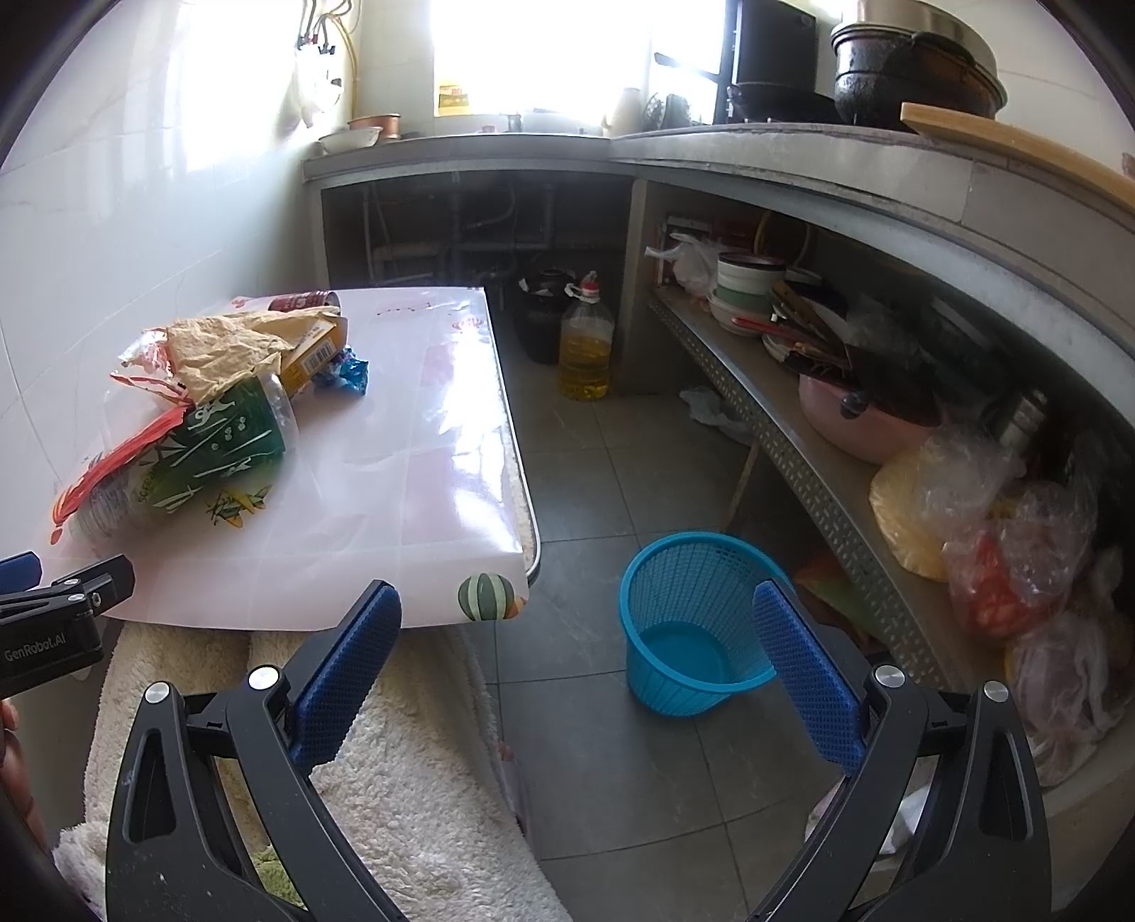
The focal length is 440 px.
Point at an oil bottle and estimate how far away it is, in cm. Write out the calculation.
Pixel: (589, 325)
Edge pixels: (561, 333), (612, 338)
Apparent size = √((612 - 561)² + (338 - 333)²) = 51 px
Real size ≈ 14.8 cm
Distance from the camera = focal length · real size / apparent size = 440 · 14.8 / 51 = 127.7 cm
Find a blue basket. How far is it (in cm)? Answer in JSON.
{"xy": [695, 651], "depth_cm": 68.4}
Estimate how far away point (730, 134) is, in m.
0.45
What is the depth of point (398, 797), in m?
0.16
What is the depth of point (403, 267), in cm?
156.8
